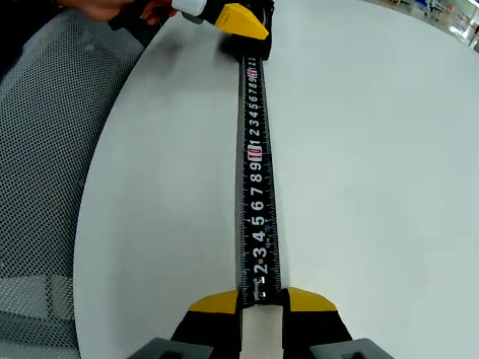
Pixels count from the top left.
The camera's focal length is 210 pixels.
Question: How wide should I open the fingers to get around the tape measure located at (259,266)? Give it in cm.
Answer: 2.1 centimeters

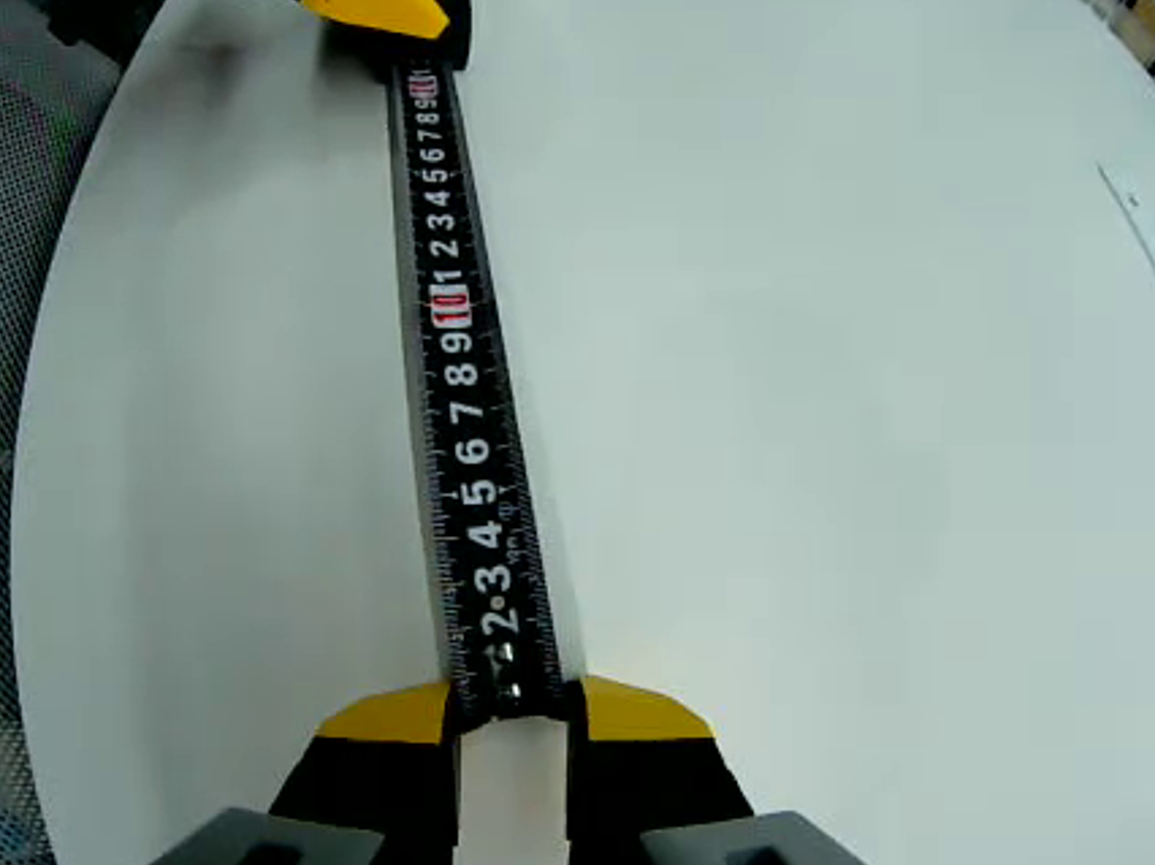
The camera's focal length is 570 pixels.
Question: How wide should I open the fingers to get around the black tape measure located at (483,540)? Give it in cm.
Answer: 2.1 centimeters

